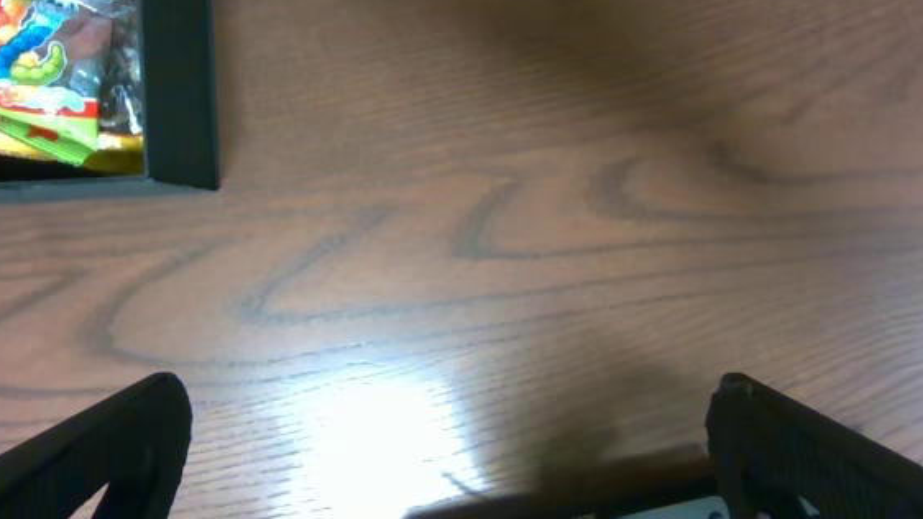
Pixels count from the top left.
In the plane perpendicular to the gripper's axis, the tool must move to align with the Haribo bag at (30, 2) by 19.6 cm to the left and 6.2 cm up.
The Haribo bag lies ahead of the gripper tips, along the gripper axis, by 19.3 cm.
